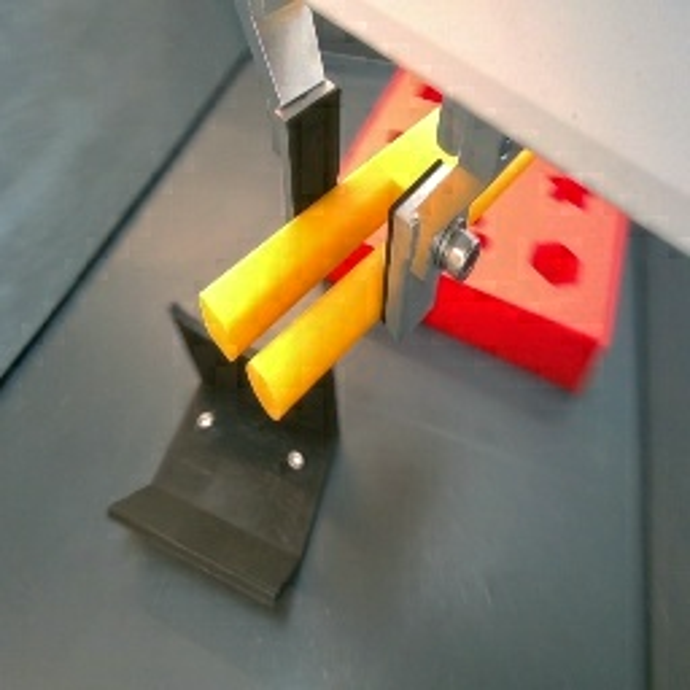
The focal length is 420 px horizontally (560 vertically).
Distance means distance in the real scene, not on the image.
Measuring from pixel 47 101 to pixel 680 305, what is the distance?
1.923 feet

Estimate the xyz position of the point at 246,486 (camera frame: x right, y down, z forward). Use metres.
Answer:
(-0.064, 0.075, 0.298)

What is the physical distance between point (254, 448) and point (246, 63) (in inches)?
17.69

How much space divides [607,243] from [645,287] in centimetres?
6.5

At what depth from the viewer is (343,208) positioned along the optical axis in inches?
6.14

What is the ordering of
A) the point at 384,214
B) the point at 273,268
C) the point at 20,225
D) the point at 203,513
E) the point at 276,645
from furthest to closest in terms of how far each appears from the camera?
the point at 20,225 > the point at 203,513 > the point at 276,645 > the point at 384,214 > the point at 273,268

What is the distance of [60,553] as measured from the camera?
29.2 centimetres

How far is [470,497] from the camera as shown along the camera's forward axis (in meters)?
0.291

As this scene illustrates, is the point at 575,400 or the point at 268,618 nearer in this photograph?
the point at 268,618

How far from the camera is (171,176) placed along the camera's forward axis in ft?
1.572

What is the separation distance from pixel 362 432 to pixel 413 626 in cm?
10.5

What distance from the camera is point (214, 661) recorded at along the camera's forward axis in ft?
0.840

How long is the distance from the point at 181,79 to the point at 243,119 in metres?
0.085

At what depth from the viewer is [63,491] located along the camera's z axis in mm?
313

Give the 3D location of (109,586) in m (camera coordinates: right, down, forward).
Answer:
(-0.153, 0.122, 0.280)

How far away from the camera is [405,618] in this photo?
10.23 inches

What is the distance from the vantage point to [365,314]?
0.455 feet

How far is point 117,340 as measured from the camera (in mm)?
375

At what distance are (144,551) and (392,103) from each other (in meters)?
0.373

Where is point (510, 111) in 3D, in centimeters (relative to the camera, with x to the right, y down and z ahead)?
(2.8, -2.8, 6.7)

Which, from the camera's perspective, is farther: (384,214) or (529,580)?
(529,580)

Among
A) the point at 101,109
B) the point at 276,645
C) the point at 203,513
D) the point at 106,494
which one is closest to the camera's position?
the point at 276,645

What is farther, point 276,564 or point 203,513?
point 203,513
